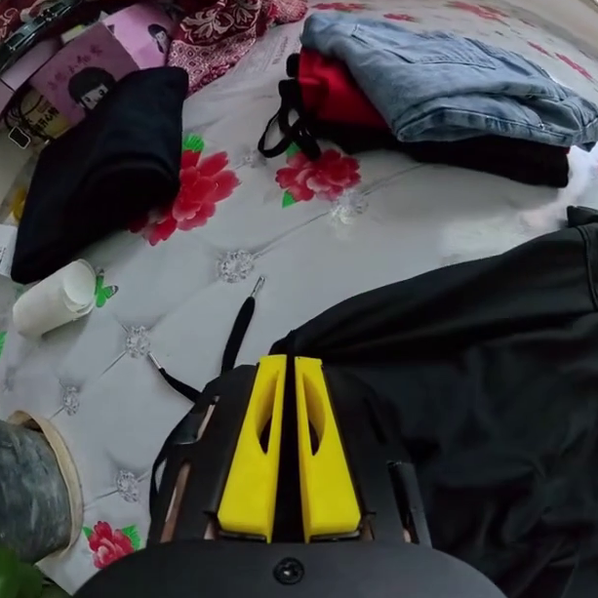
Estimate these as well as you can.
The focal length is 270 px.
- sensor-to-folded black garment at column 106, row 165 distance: 21.1cm.
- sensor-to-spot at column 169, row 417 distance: 20.6cm.
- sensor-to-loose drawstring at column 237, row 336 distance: 22.0cm.
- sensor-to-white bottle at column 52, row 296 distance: 22.7cm.
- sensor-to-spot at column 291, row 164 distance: 27.9cm.
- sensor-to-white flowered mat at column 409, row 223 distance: 23.5cm.
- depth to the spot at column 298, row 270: 23.3cm.
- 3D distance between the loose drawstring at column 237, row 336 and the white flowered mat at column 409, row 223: 17.9cm.
